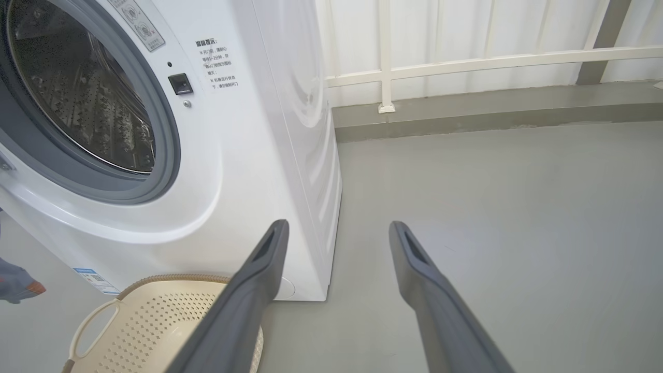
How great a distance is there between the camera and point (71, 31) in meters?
0.413

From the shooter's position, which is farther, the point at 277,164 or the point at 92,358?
the point at 92,358

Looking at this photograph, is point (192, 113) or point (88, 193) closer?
point (192, 113)

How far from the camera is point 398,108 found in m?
1.071

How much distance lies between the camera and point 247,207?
13.95 inches

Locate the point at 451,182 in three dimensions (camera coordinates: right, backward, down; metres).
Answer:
(0.353, -0.743, -0.009)

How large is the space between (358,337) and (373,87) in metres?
0.908

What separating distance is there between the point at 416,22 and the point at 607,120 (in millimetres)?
775

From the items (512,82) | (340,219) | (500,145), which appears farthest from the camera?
(512,82)

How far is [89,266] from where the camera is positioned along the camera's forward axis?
511 mm

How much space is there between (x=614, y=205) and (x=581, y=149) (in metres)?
0.288

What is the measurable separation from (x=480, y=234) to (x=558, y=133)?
2.034ft

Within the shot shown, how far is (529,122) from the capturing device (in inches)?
35.83

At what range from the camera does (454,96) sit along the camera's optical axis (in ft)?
3.565

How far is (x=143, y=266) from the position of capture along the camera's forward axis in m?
0.479

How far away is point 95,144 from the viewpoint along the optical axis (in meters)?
0.460

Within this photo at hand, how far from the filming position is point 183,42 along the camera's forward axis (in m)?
0.234

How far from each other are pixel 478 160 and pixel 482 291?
488 mm

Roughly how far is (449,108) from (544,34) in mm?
393

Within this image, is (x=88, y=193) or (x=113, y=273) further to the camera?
(x=113, y=273)

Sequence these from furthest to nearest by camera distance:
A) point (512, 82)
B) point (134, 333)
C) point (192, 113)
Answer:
point (512, 82)
point (134, 333)
point (192, 113)

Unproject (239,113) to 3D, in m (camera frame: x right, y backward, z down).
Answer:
(-0.102, -0.272, -0.079)

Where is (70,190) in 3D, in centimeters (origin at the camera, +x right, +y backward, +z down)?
(-43.9, -40.0, 0.8)
